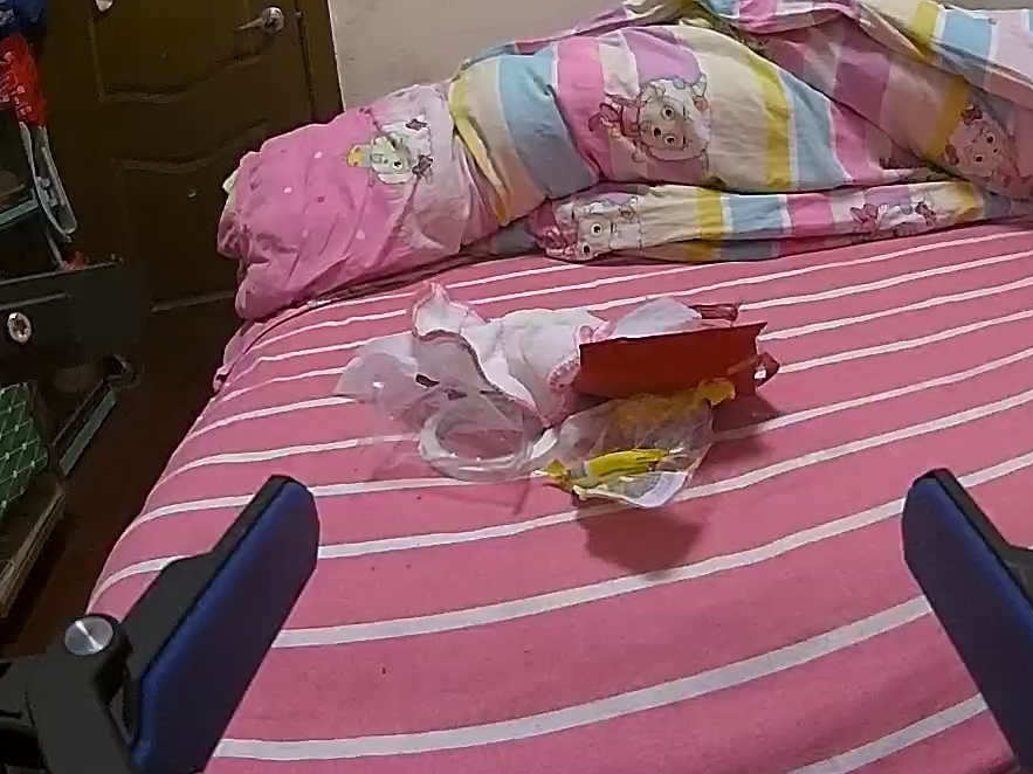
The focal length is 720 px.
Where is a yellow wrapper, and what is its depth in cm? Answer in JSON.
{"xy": [620, 472], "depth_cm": 39.6}
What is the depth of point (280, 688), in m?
0.305
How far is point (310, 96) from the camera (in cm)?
177.0
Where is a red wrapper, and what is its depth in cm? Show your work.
Pixel: (668, 361)
Edge pixels: (578, 367), (759, 355)
Apparent size = sqrt((759 - 578)**2 + (367 - 355)**2) = 181 px
Real size ~ 11.5 cm
Depth = focal length * real size / apparent size = 720 * 11.5 / 181 = 45.7 cm
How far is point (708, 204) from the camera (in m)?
0.817
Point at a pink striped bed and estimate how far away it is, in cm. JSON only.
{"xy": [959, 419], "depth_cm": 45.9}
